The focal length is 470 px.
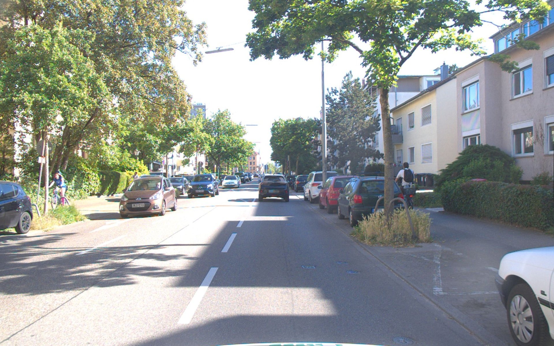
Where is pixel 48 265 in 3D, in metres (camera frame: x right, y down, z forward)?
(-4.18, 1.62, 8.33)

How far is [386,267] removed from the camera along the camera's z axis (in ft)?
26.0

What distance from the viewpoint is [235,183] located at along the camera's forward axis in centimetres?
5278

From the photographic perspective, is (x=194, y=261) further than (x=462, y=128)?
No

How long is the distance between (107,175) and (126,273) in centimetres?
2761

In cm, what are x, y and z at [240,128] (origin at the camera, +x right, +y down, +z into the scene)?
(-661, -636, 7495)

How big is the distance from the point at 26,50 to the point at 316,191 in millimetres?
14578

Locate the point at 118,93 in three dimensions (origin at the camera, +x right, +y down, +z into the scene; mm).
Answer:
(-8142, -3628, 23226)

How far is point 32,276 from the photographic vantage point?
7.36 metres

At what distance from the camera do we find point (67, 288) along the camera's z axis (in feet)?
21.1

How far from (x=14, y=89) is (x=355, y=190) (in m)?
11.6

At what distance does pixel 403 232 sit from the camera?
34.7 feet

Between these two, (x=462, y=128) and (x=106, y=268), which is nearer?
(x=106, y=268)

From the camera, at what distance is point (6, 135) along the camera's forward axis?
86.7 ft

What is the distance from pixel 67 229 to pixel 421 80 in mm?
49499

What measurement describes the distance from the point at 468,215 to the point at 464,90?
17627mm

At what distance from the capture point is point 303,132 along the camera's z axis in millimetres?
49950

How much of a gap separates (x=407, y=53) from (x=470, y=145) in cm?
1888

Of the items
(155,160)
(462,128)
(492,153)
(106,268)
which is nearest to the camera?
(106,268)

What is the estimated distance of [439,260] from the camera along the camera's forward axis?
838 centimetres

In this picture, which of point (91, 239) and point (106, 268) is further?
point (91, 239)

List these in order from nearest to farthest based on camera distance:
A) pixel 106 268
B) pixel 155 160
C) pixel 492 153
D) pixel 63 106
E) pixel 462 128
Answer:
1. pixel 106 268
2. pixel 63 106
3. pixel 492 153
4. pixel 462 128
5. pixel 155 160

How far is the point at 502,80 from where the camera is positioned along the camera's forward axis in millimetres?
27341
